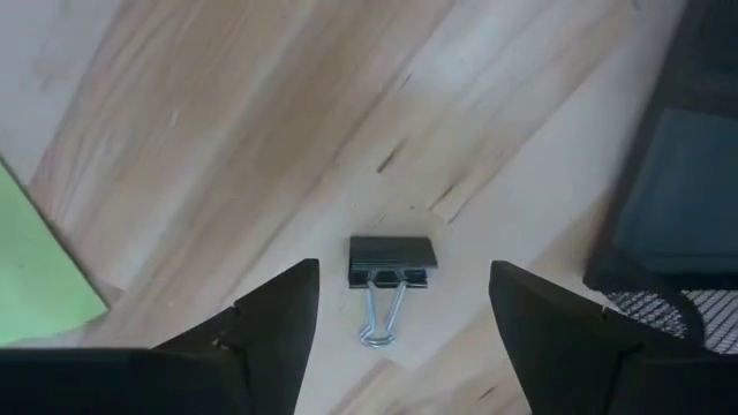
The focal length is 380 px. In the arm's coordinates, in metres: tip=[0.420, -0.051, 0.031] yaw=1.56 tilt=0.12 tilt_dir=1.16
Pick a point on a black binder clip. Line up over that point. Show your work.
Black binder clip: at (392, 264)
Going straight down, the gripper lands at: (385, 215)
Error right in the image ≈ 0.002 m
Error up in the image ≈ -0.015 m
Image right, in the arm's axes = (cos(yaw), sin(yaw)) = (cos(1.56), sin(1.56)) = (0.011, 1.000)
Image up, in the arm's axes = (-sin(yaw), cos(yaw)) = (-1.000, 0.011)
Move = error right × image right + error up × image up = 0.002 × (0.011, 1.000) + (-0.015) × (-1.000, 0.011) = (0.015, 0.002) m
Target = tip + move = (0.420, -0.051) + (0.015, 0.002) = (0.435, -0.049) m
Distance to move = √(0.015² + 0.002²) = 0.015 m
Lined up before the move (within 0.02 m)? 0.015 < 0.02, so yes
